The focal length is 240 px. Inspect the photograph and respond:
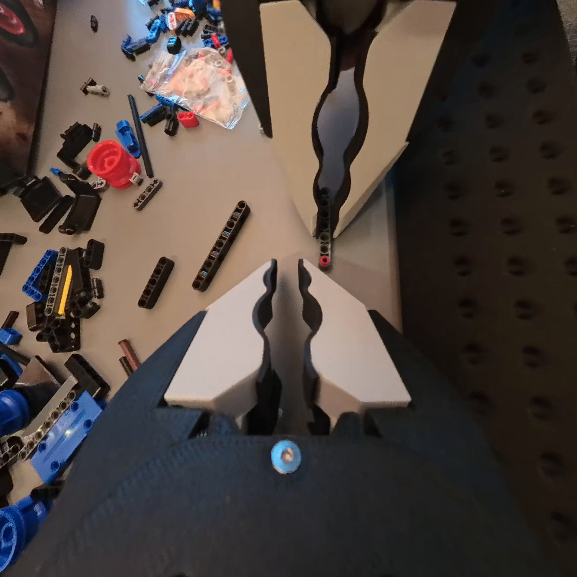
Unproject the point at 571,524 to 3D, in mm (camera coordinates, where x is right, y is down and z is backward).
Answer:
(112, 93, -96)

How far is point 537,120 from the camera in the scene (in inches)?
5.23

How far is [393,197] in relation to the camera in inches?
6.30

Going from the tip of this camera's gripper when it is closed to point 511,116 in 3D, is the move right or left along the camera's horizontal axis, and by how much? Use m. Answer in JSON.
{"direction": "right", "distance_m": 0.125}

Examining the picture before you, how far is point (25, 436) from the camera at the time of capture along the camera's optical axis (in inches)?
6.43

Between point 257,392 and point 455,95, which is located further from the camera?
point 455,95

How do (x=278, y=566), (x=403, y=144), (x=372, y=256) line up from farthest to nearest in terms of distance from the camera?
(x=372, y=256) > (x=403, y=144) > (x=278, y=566)

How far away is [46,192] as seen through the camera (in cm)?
21.6

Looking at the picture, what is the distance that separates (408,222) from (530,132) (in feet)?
0.255

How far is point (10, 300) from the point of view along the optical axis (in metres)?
0.201

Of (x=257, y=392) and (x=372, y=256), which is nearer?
(x=257, y=392)

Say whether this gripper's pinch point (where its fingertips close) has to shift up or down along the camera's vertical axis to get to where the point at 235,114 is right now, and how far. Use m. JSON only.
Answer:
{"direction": "up", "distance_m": 0.126}

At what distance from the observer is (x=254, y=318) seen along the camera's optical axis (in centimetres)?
9.1

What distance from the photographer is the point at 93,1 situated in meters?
0.272

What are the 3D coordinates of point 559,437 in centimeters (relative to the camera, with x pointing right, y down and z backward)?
(11.4, 6.3, -10.2)

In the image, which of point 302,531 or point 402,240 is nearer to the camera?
point 302,531

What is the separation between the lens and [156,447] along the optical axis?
5.4 cm

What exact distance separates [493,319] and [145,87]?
299 millimetres

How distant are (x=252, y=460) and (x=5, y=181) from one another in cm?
32.7

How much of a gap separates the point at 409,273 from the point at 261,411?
11.7cm

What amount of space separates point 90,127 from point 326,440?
1.019 feet

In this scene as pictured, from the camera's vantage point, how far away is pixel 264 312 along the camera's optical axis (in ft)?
0.340

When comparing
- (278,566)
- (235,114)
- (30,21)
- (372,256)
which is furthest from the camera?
(30,21)

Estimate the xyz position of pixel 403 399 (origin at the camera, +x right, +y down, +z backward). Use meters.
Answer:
(0.030, 0.029, -0.063)

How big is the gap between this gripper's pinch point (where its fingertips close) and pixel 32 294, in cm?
20.6

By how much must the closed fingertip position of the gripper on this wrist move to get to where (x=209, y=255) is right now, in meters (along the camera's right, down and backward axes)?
(-0.055, -0.007, -0.017)

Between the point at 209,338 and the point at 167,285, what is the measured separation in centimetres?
11.5
